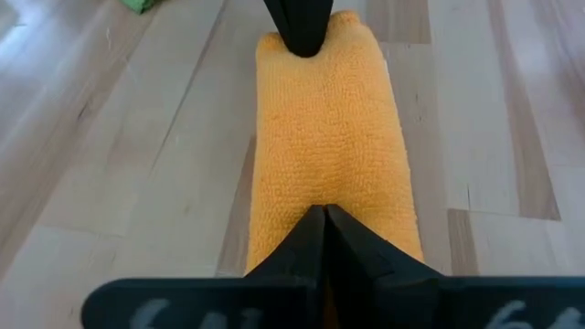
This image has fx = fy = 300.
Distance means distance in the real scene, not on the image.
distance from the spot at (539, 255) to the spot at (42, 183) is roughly 9.0 in
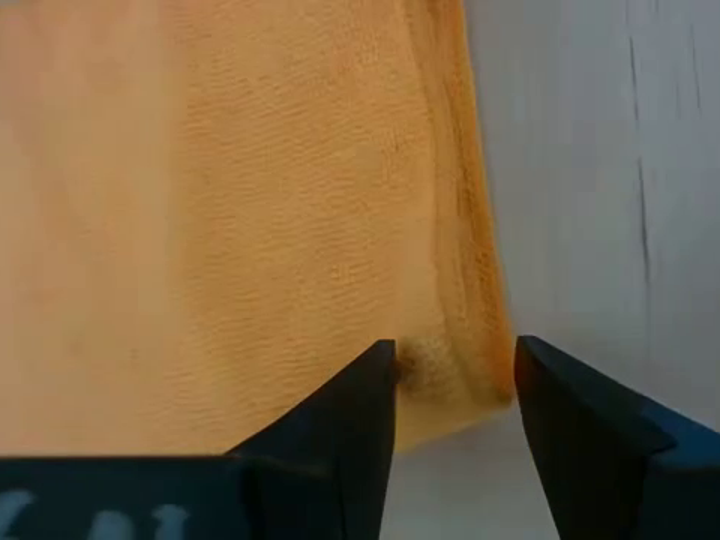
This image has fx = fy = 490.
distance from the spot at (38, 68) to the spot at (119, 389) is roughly 3.9 in
